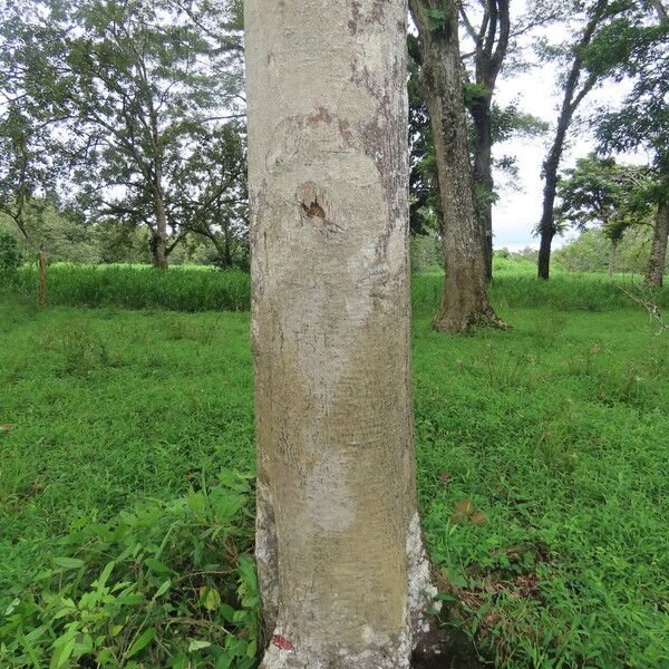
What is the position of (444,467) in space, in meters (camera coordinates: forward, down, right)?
(2.55, 0.68, 0.56)

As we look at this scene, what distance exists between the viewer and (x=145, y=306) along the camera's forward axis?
8.57 metres

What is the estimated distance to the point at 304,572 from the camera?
45.3 inches

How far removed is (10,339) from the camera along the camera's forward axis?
17.6 ft

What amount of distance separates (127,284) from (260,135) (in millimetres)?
8425

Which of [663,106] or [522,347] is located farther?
[663,106]

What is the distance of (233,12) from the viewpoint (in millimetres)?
13750

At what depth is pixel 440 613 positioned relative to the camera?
4.60 feet

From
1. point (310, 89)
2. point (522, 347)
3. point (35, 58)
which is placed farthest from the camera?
point (35, 58)

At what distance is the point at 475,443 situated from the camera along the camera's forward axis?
9.27 feet

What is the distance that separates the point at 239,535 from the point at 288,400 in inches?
28.8

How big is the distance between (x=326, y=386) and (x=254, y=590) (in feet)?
2.22

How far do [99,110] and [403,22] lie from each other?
14.2 m

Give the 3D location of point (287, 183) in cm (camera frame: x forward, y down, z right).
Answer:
(104, -31, -10)

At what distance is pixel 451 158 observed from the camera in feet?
19.7

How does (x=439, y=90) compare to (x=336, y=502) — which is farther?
(x=439, y=90)

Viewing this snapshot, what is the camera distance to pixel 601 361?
174 inches

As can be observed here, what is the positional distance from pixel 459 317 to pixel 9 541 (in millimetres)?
5124

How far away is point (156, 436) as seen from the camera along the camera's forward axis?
2.92 metres

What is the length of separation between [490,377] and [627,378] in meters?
0.94

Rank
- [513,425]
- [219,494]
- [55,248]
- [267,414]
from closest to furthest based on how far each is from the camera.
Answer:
[267,414]
[219,494]
[513,425]
[55,248]

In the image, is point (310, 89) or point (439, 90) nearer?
point (310, 89)

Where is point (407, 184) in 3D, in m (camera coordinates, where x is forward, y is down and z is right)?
(1.13, -0.34, 0.17)
